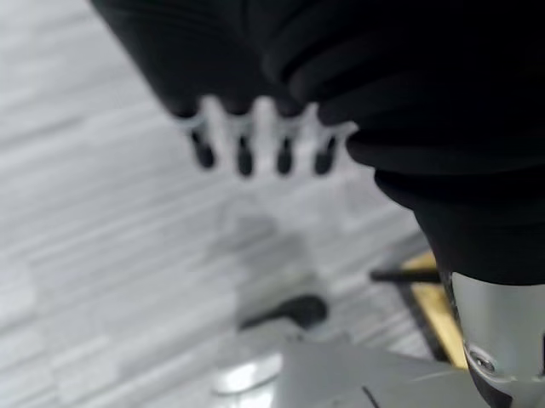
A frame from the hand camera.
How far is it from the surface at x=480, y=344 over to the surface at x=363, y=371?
9.9 cm
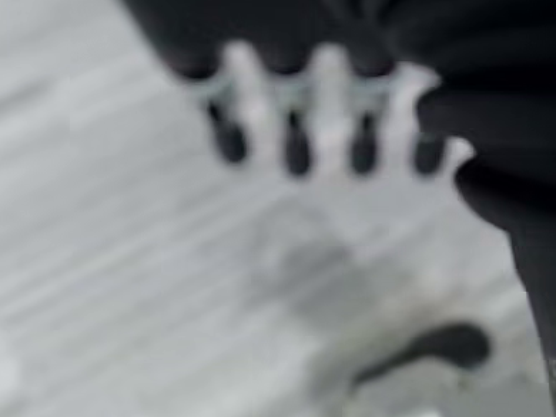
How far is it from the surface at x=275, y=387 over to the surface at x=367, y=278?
15.9 cm
